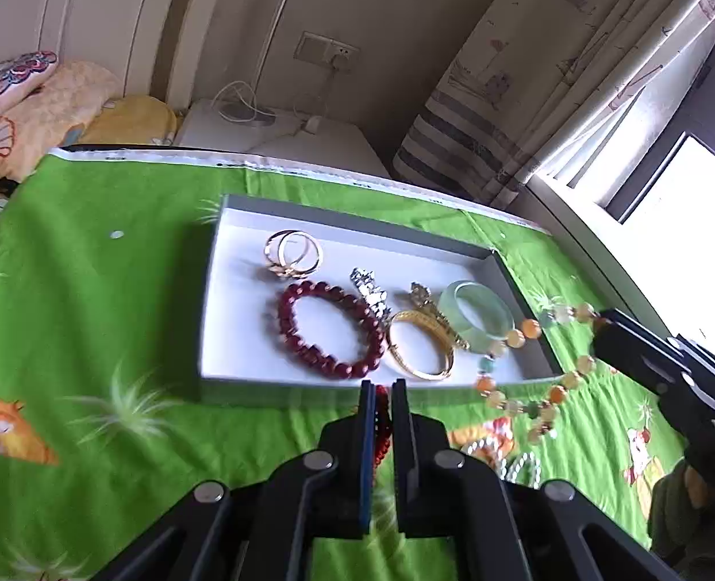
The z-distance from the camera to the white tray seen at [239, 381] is 16.7 centimeters.
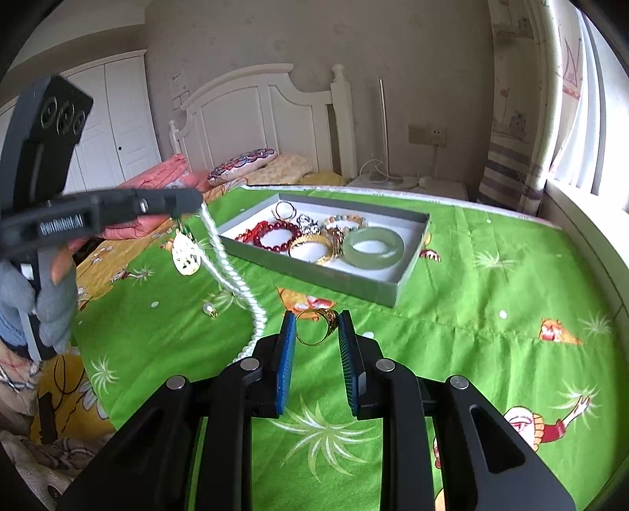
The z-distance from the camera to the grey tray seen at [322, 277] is 25.8 centimeters.
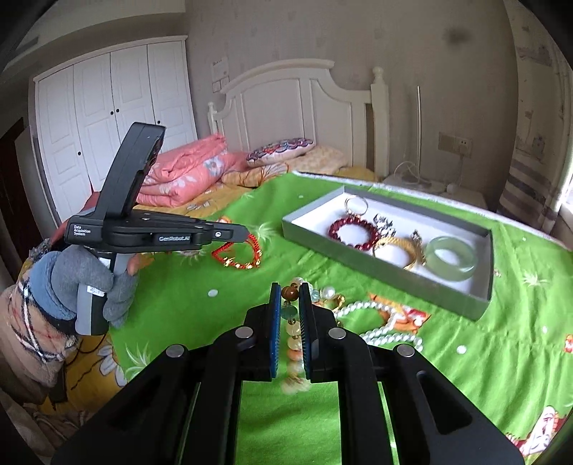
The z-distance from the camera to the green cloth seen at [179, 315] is 22.1 centimeters.
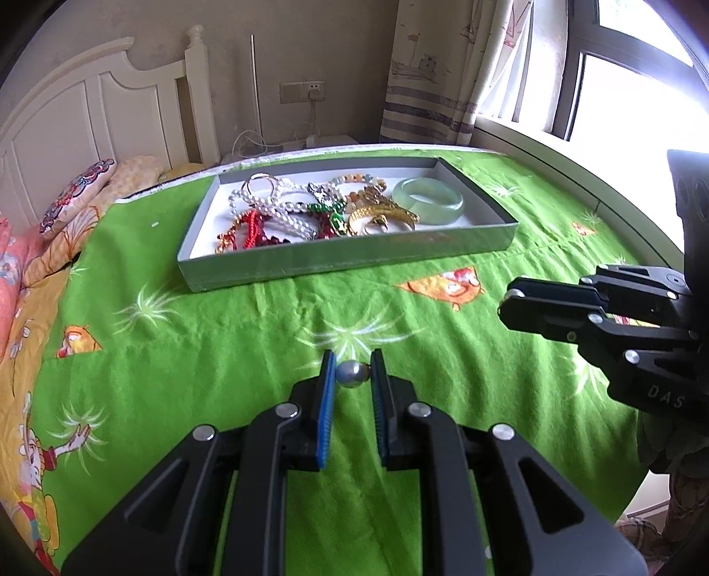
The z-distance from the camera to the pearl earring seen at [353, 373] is 11.6 centimeters.
